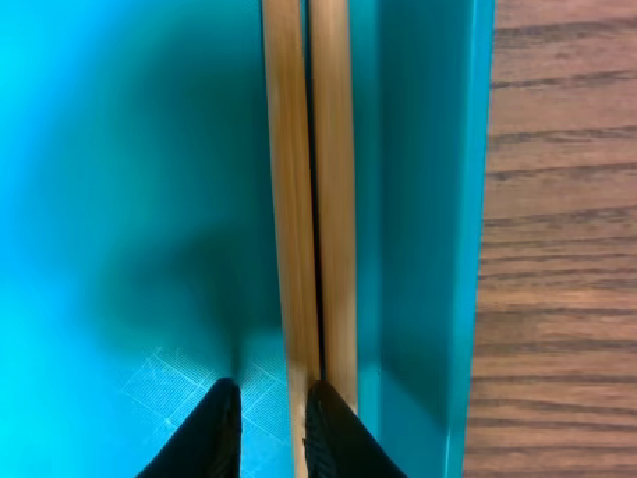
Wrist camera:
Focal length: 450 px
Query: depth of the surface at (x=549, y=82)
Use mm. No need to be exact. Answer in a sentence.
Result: It's roughly 93 mm from the lens.
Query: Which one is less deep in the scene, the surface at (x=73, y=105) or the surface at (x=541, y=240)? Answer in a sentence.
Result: I'd say the surface at (x=73, y=105).
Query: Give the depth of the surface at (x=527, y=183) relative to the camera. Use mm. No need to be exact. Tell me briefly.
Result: Depth: 99 mm.
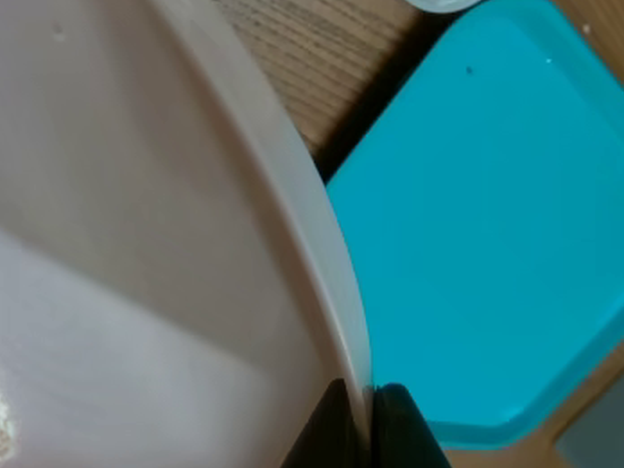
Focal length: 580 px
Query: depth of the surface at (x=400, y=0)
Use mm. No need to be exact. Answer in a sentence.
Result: It's roughly 249 mm from the lens.
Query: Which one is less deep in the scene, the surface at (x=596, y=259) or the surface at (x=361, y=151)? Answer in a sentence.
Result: I'd say the surface at (x=361, y=151).
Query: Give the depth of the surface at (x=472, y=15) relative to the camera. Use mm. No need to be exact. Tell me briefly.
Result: Depth: 258 mm.
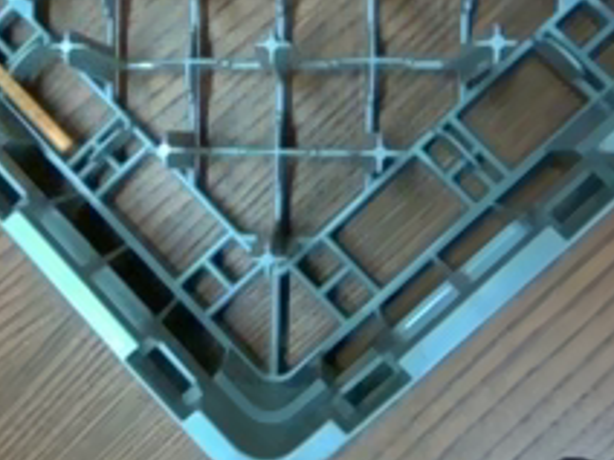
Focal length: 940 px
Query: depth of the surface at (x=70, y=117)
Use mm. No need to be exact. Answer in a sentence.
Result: It's roughly 412 mm from the lens.
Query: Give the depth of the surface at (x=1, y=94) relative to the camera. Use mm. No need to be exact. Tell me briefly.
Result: Depth: 399 mm.
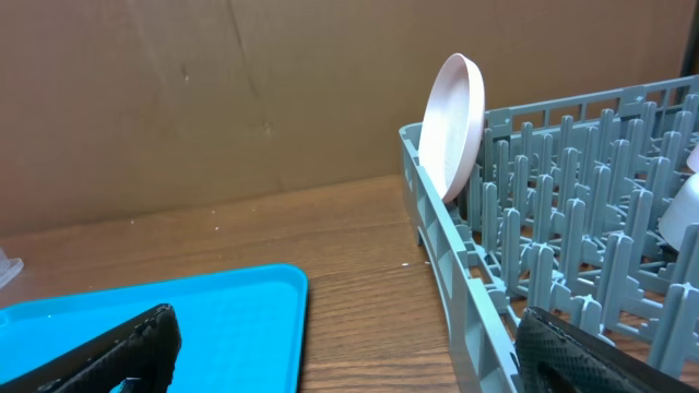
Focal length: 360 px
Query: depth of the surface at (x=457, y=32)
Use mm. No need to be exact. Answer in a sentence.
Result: It's roughly 526 mm from the lens.
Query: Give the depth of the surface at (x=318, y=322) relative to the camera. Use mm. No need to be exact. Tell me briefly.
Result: Depth: 345 mm.
